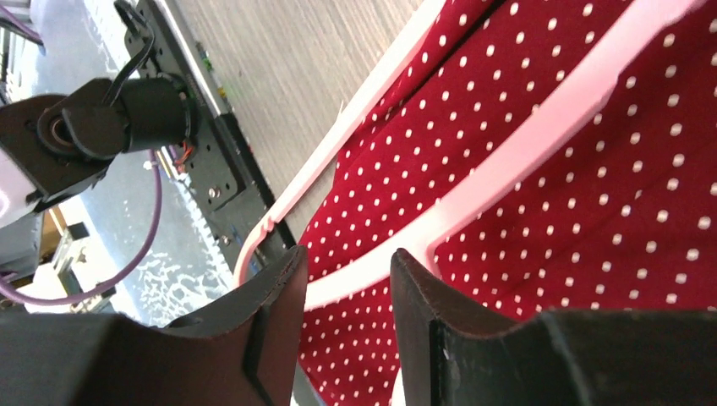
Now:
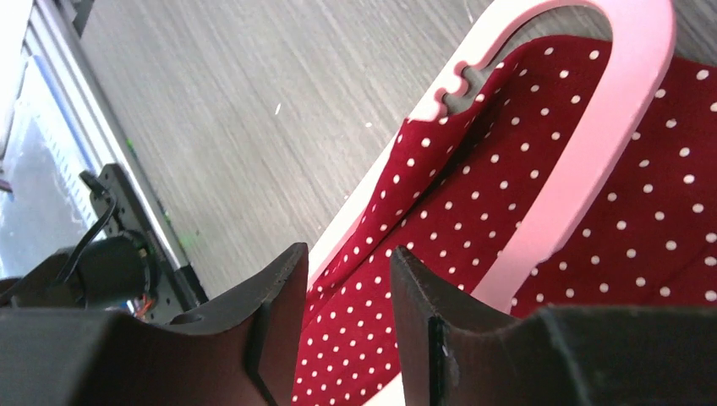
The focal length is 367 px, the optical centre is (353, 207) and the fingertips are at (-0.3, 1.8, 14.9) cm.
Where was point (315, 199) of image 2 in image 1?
[376, 18]
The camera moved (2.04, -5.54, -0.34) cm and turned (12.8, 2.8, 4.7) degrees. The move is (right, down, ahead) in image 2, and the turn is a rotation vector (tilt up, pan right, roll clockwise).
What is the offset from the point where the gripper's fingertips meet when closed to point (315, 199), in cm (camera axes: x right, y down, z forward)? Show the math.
Same point in image 1: (376, 18)
Lens distortion: small
With the camera's turn undone = (376, 18) rotated by (-12.8, -2.8, -4.7) degrees = (346, 112)
Shift in y = 112 - 199 = -87 px
Pixels from centre = 112 - 207 = -95 px
Depth = (focal length * move down - pixels from centre * move ahead) / shift = (367 * (-5.54) - (-95) * (-0.34)) / (-87) = (-2033.18 - 32.3) / (-87) = -2065.48 / (-87) = 23.7 cm
Right of the camera = (x - centre x) * depth / focal length = (315 - 353) * 23.7 / 367 = -2.5 cm
Down from the camera = (y - centre y) * depth / focal length = (199 - 207) * 23.7 / 367 = -0.5 cm
Offset = (right, down, depth) - fingertips = (-2.5, -0.5, 23.7) - (-0.3, 1.8, 14.9) = (-2.2, -2.3, 8.8) cm
Is that point where the fingertips would close? no
